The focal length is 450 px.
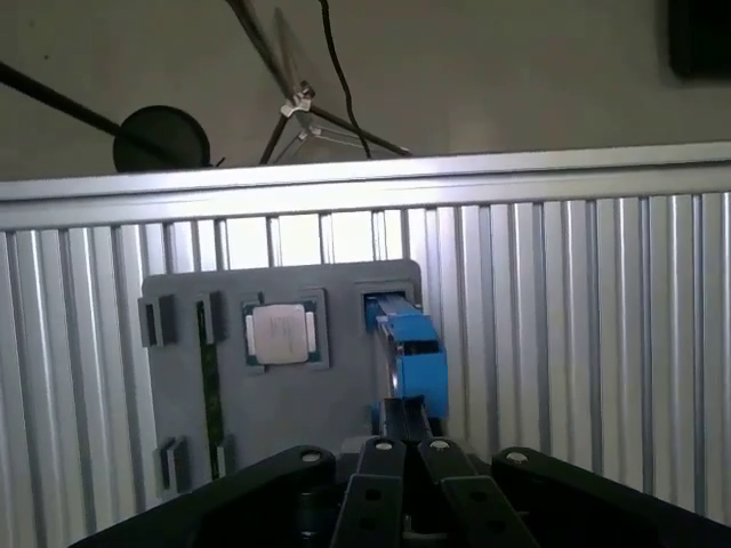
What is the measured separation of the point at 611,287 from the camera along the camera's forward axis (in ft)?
1.115

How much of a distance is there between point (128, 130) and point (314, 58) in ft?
1.633

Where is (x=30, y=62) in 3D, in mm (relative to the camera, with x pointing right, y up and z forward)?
(-873, 570, 1168)

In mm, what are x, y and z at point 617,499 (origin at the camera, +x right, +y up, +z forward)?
(54, -47, 95)

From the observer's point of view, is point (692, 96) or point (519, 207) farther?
point (692, 96)

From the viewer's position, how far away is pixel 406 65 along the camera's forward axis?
3.758 ft

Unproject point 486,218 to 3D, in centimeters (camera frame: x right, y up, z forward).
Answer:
(9.1, 4.6, 34.0)

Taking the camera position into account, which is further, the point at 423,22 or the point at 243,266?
the point at 423,22

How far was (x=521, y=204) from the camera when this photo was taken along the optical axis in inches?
13.34

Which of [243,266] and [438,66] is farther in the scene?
[438,66]

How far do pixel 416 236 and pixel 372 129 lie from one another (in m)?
0.880

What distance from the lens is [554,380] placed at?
1.122ft

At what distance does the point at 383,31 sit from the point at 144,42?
2.023 ft

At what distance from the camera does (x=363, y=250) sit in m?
0.340

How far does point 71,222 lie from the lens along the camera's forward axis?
0.342 metres

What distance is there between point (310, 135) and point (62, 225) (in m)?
0.730

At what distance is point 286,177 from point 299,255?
59 mm

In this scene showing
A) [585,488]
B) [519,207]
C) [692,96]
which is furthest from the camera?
[692,96]

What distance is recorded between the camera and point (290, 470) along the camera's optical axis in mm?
109

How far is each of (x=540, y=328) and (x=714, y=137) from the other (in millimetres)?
1174

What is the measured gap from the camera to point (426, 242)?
34.0 cm

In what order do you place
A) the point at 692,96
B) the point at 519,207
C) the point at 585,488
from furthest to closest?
the point at 692,96
the point at 519,207
the point at 585,488

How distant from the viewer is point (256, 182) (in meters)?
0.340
